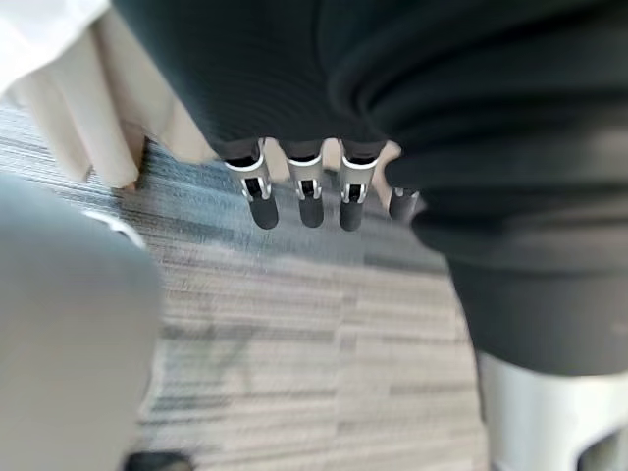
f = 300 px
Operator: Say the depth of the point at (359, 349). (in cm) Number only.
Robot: 66.4
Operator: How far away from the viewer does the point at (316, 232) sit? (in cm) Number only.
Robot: 63.6
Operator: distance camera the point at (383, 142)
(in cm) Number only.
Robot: 11.3
